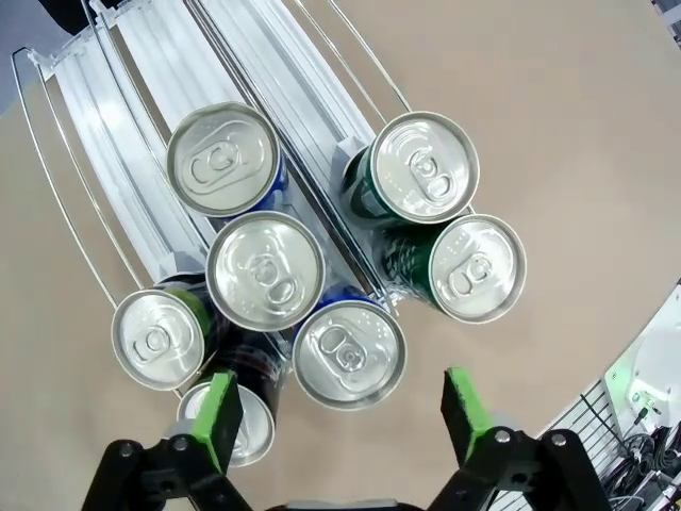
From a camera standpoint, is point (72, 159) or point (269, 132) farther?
point (72, 159)

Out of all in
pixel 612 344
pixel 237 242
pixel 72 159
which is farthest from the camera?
pixel 612 344

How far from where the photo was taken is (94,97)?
270mm

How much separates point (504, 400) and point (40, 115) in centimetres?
53.2

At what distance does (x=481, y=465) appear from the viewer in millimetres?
86

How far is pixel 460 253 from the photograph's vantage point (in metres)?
0.169

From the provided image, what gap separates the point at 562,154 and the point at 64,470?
0.615m

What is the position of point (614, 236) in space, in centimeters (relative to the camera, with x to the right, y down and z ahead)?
(29.3, -2.3, 34.0)

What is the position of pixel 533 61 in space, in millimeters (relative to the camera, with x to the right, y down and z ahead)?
(193, -200, 319)

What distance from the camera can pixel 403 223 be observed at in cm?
18.3

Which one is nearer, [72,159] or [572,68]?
[72,159]

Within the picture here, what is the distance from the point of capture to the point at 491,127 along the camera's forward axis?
317 mm

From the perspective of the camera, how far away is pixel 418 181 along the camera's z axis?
167 mm

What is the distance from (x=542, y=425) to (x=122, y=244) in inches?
17.41

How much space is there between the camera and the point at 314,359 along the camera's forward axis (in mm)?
164

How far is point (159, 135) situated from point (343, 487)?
355 mm

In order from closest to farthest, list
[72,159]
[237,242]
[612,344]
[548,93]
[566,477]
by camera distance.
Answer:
[566,477], [237,242], [72,159], [548,93], [612,344]

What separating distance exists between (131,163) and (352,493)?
0.360m

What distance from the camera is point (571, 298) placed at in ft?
1.106

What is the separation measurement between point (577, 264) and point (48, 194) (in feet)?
1.684

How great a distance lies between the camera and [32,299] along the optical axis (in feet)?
0.910

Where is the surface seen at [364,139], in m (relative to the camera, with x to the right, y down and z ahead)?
(0.017, -0.096, 0.299)

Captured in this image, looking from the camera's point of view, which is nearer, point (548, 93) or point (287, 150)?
point (287, 150)
